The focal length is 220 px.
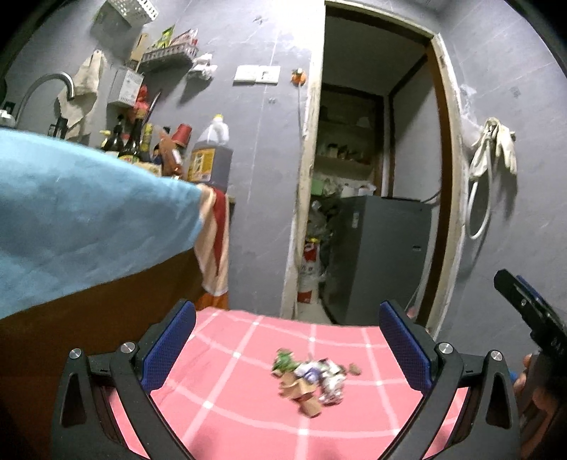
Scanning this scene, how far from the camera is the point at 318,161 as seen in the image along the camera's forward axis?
6.376 feet

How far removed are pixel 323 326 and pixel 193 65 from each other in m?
1.014

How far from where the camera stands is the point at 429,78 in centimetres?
97.8

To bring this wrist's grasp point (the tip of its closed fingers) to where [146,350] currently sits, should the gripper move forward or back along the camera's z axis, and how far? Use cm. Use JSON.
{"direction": "back", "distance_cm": 7.0}

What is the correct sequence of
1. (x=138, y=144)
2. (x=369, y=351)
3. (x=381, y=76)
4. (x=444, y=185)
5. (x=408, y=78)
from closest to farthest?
(x=369, y=351)
(x=138, y=144)
(x=444, y=185)
(x=408, y=78)
(x=381, y=76)

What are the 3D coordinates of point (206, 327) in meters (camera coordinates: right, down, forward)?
(-0.125, 0.142, 0.311)

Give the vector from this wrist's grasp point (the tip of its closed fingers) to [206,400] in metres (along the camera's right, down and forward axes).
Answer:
(-0.086, 0.143, 0.048)

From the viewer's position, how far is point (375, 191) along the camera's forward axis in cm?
191.8

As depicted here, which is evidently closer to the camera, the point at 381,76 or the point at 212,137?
the point at 212,137

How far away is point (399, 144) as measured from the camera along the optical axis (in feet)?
5.254

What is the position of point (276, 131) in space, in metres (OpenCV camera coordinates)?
(-0.029, -0.373, 0.695)

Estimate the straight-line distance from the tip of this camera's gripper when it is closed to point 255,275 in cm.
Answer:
64.2

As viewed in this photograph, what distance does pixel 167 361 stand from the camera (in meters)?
0.070

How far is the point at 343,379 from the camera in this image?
230 millimetres

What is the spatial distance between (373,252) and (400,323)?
111.7cm

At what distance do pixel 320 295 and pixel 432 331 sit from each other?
3.314 feet

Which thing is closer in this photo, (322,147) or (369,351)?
(369,351)

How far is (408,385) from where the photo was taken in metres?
0.224

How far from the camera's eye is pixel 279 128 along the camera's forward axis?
2.277ft

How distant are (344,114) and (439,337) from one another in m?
2.060

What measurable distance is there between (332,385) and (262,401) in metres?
0.087

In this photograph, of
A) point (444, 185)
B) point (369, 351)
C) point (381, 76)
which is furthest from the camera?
point (381, 76)

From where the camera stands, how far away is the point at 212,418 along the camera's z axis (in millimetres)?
156

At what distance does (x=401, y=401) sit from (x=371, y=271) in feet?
3.238

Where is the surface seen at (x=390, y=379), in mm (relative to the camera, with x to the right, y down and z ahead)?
(158, 211, 246)

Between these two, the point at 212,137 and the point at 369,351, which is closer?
the point at 369,351

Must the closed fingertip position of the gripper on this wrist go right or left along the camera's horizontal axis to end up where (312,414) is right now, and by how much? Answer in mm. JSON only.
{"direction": "right", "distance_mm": 30}
